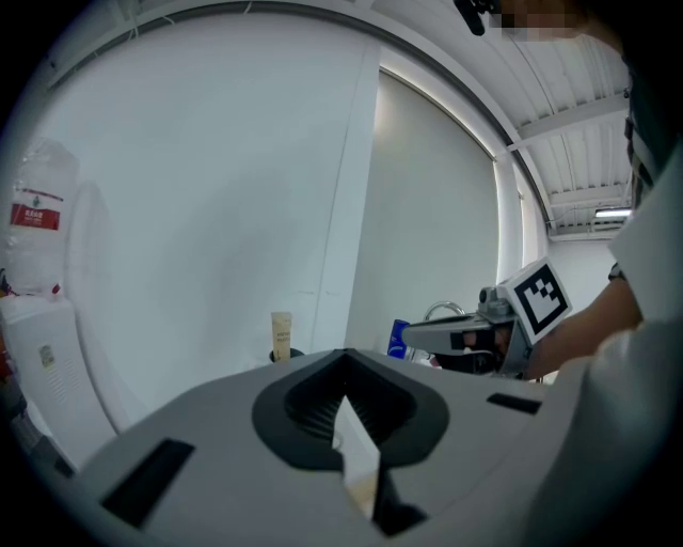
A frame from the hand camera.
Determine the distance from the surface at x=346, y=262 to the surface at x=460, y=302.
86.1 cm
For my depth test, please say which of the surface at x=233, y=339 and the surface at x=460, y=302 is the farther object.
The surface at x=460, y=302
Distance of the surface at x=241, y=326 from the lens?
35.6 cm
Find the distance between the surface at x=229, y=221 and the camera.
33.9 cm
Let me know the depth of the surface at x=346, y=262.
44.0 cm
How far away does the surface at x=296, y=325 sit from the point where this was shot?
40.3 cm
